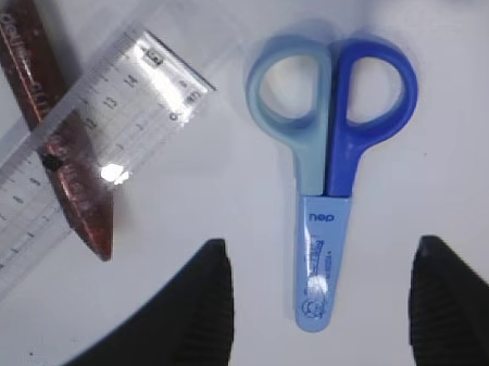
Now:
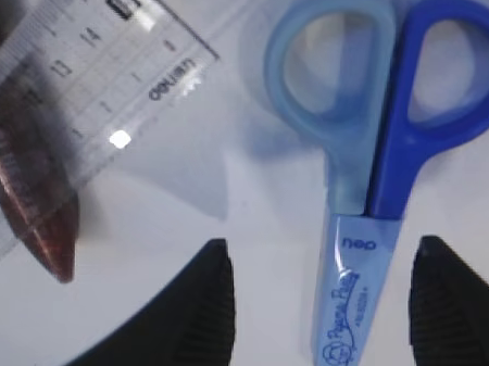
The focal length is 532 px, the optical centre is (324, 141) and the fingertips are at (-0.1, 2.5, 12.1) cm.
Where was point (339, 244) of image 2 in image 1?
[307, 219]
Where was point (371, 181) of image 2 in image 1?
[325, 169]
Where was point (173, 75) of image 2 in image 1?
[185, 103]
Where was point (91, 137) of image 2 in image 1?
[129, 148]
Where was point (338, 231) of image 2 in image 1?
[305, 209]
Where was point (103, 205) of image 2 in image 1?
[132, 202]
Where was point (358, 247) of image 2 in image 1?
[321, 219]
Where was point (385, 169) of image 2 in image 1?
[334, 160]
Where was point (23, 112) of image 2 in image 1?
[82, 133]
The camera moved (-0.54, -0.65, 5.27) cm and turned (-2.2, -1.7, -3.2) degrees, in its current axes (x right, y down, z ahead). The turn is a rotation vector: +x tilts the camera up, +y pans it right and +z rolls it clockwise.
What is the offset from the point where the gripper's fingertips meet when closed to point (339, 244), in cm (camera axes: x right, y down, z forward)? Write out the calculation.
In image 1: (307, 219)
Lens distortion: small
Without the rotation = (307, 219) rotated by (2.2, 1.7, 3.2) degrees = (319, 198)
Disparity in y = 198 - 244 = -46 px
Pixels from centre = 198 - 141 = 57 px
Depth = (focal length * move down - pixels from centre * move ahead) / disparity = (532 * (-0.65) - 57 * 5.27) / (-46) = (-345.8 - 300.39) / (-46) = -646.19 / (-46) = 14.0 cm
Right of the camera = (x - centre x) * depth / focal length = (339 - 324) * 14.0 / 532 = 0.4 cm
Down from the camera = (y - centre y) * depth / focal length = (244 - 141) * 14.0 / 532 = 2.7 cm
Offset = (right, down, depth) - fingertips = (0.4, 2.7, 14.0) - (-0.1, 2.5, 12.1) = (0.5, 0.2, 1.9) cm
Between the fingers? no
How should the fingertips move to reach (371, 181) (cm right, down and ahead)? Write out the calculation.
In image 1: (325, 169)
Lens distortion: small
Without the rotation = (325, 169) rotated by (2.2, 1.7, 3.2) degrees = (340, 149)
Disparity in y = 149 - 181 = -32 px
Pixels from centre = 149 - 141 = 8 px
Depth = (focal length * move down - pixels from centre * move ahead) / disparity = (532 * (-0.65) - 8 * 5.27) / (-32) = (-345.8 - 42.16) / (-32) = -387.96 / (-32) = 12.1 cm
Right of the camera = (x - centre x) * depth / focal length = (371 - 324) * 12.1 / 532 = 1.1 cm
Down from the camera = (y - centre y) * depth / focal length = (181 - 141) * 12.1 / 532 = 0.9 cm
Offset = (right, down, depth) - fingertips = (1.1, 0.9, 12.1) - (-0.1, 2.5, 12.1) = (1.2, -1.6, 0.0) cm
Between the fingers? maybe
